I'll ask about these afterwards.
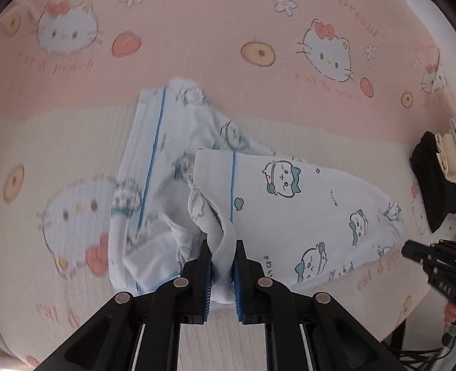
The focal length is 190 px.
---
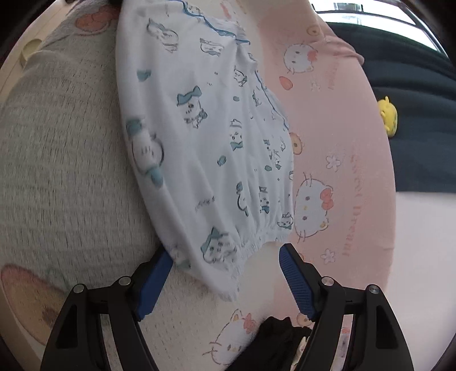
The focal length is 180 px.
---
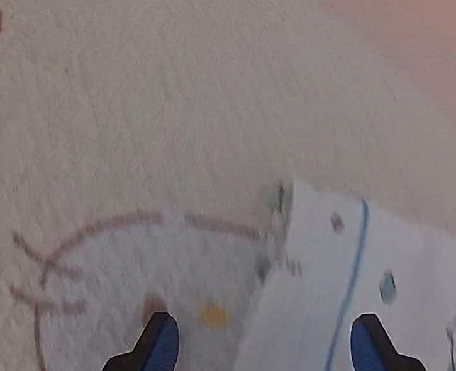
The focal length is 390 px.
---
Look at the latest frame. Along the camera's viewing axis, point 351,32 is 0.194 m out.
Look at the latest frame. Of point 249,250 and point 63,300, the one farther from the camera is point 249,250.
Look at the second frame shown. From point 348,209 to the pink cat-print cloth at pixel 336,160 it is 0.169 m.
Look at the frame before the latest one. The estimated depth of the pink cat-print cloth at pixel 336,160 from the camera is 0.494 m.
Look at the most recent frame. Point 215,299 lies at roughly 0.140 m from the camera.
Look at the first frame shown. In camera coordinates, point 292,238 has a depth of 0.153 m.
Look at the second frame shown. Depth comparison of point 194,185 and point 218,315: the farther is point 218,315.
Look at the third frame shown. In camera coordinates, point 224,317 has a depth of 0.139 m.
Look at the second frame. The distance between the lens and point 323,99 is 0.481 m.
